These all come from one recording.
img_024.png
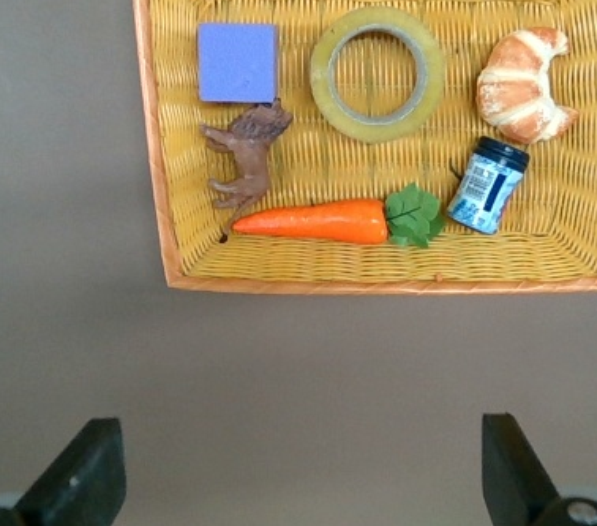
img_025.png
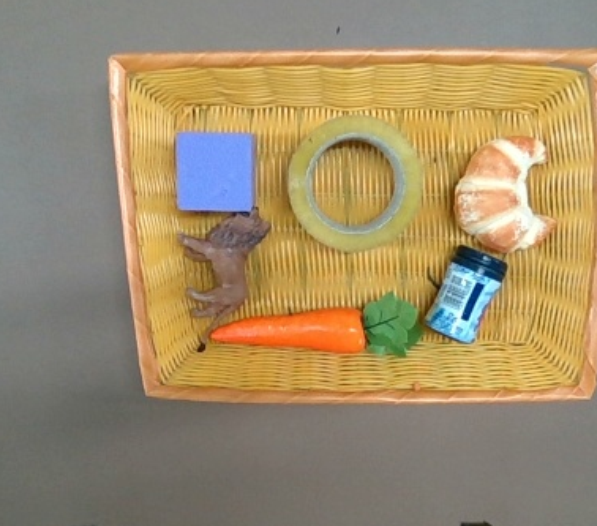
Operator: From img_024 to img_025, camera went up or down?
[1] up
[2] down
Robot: [1] up
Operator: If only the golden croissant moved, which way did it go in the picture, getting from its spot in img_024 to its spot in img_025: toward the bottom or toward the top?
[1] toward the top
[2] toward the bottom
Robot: [2] toward the bottom
